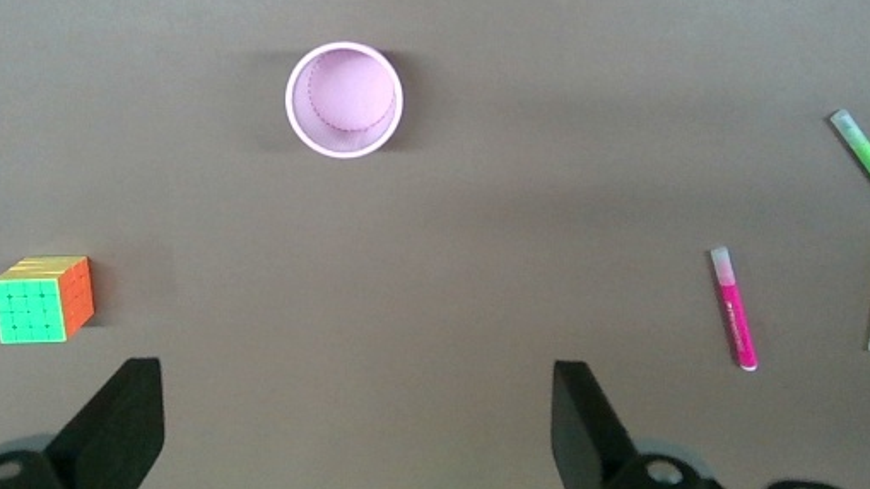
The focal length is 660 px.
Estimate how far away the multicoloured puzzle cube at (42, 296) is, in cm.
62.1
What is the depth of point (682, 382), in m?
0.664
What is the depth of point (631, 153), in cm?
61.9
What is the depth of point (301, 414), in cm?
66.6
